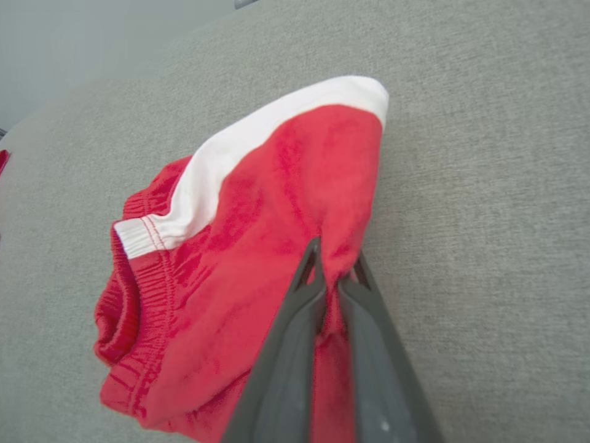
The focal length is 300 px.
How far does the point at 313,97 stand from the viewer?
0.430ft

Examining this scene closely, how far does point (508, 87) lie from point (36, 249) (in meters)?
0.400

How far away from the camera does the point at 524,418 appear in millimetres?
107

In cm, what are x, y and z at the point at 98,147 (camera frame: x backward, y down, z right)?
(-31.3, -7.3, -19.5)

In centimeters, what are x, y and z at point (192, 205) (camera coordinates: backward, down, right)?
(-16.4, -0.8, -5.4)

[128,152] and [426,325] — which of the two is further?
[128,152]

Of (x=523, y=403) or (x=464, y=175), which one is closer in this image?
(x=523, y=403)

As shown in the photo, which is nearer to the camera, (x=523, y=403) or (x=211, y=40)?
(x=523, y=403)

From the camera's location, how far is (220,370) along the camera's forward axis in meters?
0.122

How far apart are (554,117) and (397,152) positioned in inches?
2.95

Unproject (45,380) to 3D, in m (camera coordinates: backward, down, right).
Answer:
(-0.242, 0.123, -0.193)

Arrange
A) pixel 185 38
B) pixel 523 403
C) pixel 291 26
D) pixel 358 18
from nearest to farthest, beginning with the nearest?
pixel 523 403, pixel 358 18, pixel 291 26, pixel 185 38

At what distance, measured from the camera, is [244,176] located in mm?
139

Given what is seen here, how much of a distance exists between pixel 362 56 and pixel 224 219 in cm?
14.5

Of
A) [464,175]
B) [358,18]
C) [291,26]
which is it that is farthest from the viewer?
[291,26]

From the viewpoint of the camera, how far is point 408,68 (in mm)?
178

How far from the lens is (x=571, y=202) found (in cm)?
11.8

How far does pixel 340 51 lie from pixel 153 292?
194 mm

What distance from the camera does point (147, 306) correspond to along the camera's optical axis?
15.9cm

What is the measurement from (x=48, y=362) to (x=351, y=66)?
31.8cm

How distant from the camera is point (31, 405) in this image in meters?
0.244

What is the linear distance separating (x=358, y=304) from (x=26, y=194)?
1.402 ft

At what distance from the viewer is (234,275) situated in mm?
129
